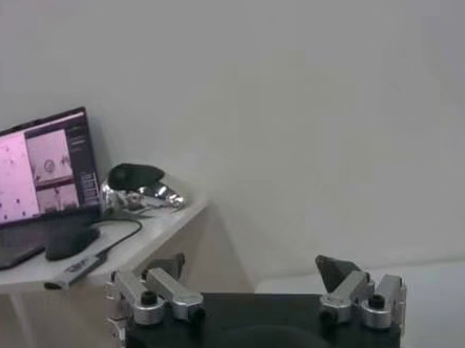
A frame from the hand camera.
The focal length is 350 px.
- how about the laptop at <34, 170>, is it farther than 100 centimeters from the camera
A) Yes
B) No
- B)
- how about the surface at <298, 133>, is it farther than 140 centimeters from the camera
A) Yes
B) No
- B)
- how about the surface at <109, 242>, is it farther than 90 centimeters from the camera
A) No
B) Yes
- A)
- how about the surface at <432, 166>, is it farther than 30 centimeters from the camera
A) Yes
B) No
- A)
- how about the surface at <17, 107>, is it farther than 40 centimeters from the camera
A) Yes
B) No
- A)
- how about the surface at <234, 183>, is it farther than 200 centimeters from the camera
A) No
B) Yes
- A)
